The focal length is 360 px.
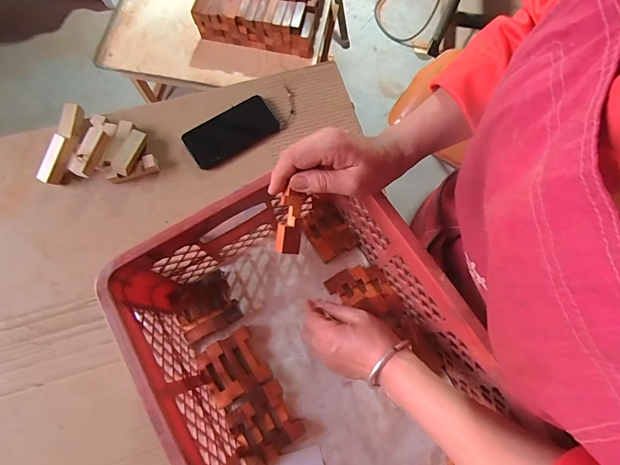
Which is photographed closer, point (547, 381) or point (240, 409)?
point (547, 381)

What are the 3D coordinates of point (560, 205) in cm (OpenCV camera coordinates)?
(12.7, -1.4, 18.1)

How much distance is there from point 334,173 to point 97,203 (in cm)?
44.6

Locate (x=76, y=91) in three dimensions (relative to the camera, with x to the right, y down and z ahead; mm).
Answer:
(-1122, -676, 1717)

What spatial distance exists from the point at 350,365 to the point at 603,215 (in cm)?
31.4

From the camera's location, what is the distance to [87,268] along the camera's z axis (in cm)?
56.2

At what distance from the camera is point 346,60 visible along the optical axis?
1.67 meters

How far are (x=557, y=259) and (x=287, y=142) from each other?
514 mm

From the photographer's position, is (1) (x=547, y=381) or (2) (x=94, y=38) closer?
(1) (x=547, y=381)

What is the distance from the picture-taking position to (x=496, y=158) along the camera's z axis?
245 millimetres

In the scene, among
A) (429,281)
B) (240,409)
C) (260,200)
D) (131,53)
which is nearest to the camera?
(429,281)

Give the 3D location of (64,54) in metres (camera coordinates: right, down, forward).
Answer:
(-1.096, -0.795, 1.596)

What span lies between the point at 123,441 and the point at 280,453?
0.22m

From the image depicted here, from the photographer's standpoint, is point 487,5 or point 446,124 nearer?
point 446,124

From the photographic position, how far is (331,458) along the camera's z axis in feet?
1.57

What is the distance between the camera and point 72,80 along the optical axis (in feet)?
5.48

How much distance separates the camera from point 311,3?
917 millimetres

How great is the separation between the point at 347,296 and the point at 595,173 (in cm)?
39.7

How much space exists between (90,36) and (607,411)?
2070 millimetres

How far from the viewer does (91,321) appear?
54.2 centimetres

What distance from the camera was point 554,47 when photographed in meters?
0.22

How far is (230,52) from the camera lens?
955 mm

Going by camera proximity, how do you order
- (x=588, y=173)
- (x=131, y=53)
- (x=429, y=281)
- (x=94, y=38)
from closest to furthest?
(x=588, y=173) → (x=429, y=281) → (x=131, y=53) → (x=94, y=38)
